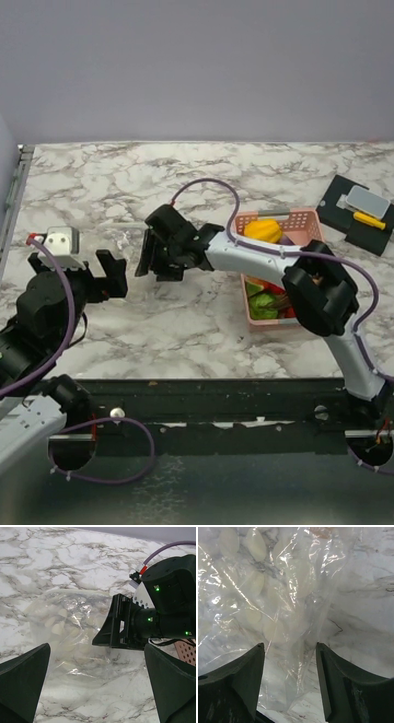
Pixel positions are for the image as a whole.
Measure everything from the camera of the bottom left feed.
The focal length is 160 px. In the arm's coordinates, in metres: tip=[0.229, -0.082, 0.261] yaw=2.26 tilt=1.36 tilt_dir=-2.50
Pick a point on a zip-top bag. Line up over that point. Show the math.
Zip-top bag: at (70, 637)
Where the gripper would land: (77, 684)
Offset right in the image ≈ -0.027 m
Offset up in the image ≈ 0.115 m
Image right, in the arm's axes = (cos(yaw), sin(yaw)) = (cos(2.26), sin(2.26)) = (-0.636, 0.772)
Image up, in the arm's axes = (-sin(yaw), cos(yaw)) = (-0.772, -0.636)
Move = offset right × image right + offset up × image up = -0.027 × (-0.636, 0.772) + 0.115 × (-0.772, -0.636) = (-0.072, -0.094) m
Goal = tip + move = (0.229, -0.082) + (-0.072, -0.094) = (0.157, -0.176) m
Distance to move = √((-0.072)² + (-0.094)²) = 0.118 m
Lined up to begin with (within 0.02 m)? 0.118 ≥ 0.02, so no
